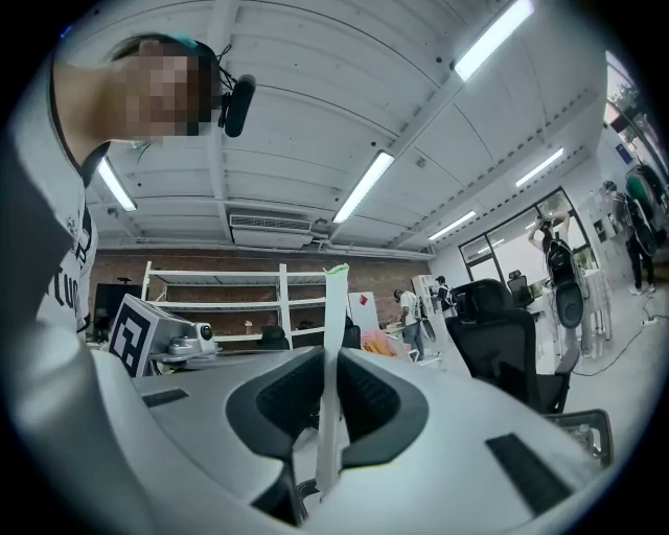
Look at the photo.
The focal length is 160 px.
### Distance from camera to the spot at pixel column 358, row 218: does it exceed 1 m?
yep

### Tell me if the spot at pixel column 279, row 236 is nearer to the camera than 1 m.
nope

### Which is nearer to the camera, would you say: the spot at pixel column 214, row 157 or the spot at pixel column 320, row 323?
spot at pixel column 214, row 157

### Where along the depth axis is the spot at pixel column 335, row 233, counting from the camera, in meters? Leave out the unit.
2.7

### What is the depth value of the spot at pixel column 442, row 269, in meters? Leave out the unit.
4.0

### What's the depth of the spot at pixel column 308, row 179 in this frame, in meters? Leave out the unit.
1.8

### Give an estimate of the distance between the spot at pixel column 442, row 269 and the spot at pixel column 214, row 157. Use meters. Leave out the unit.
5.2

